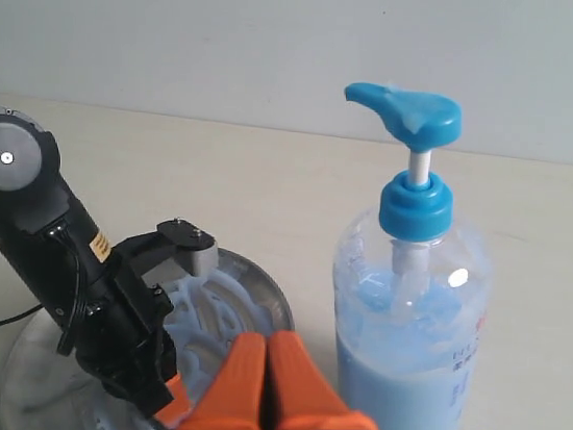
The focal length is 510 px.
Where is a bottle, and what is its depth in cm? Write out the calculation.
Pixel: (410, 266)
Edge pixels: (333, 269), (490, 279)
Size in pixels = √((490 − 333)² + (279 − 269)²) = 157 px
True size ≈ 8.2 cm
Depth = focal length × true size / size in pixels = 510 × 8.2 / 157 = 26.6 cm
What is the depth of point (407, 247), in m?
0.260
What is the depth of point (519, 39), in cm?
51.9
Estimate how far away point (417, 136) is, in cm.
22.1
